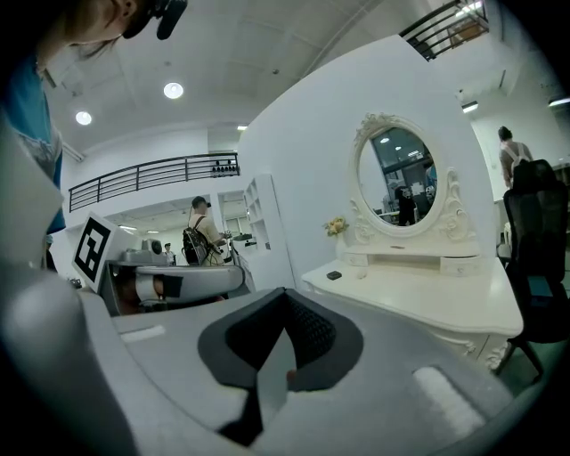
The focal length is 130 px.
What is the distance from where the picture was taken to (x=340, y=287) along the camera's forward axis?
1.877 feet

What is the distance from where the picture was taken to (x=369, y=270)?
0.645 m

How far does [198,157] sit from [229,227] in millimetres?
2382

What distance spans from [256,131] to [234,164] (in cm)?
193.3

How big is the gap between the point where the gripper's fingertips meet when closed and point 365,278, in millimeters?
655

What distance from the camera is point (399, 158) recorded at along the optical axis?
54.7cm

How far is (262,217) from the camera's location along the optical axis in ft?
6.294

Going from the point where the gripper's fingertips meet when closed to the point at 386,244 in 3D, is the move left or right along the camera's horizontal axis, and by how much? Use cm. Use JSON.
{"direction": "right", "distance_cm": 60.7}

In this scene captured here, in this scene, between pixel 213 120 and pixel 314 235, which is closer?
pixel 314 235

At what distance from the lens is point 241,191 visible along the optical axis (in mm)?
3790

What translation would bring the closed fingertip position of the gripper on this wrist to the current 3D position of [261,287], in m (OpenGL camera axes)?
(-0.321, -0.814, -1.652)

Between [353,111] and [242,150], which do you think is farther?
[242,150]

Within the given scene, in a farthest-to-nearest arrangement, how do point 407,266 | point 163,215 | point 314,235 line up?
point 163,215, point 314,235, point 407,266

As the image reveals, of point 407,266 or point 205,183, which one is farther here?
point 205,183

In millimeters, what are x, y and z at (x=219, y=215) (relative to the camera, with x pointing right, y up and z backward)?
(-1769, 244, -3424)

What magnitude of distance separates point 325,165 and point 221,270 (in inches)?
43.57

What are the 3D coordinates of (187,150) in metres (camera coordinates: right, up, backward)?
(-2.924, 2.222, -3.216)

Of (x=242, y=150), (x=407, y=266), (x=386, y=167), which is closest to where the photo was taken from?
(x=407, y=266)

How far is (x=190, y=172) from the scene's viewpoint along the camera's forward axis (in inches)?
124.85

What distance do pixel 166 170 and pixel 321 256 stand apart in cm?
438.2

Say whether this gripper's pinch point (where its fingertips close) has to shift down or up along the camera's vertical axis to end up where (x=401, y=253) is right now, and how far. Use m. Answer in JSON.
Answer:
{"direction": "down", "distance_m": 0.083}

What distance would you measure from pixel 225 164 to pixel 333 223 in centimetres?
387.3

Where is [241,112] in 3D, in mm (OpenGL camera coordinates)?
(-1317, 3428, -3298)

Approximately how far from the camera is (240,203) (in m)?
4.434

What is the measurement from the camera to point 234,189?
3.645m

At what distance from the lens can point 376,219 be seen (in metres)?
0.715

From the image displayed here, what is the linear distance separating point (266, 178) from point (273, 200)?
350 mm
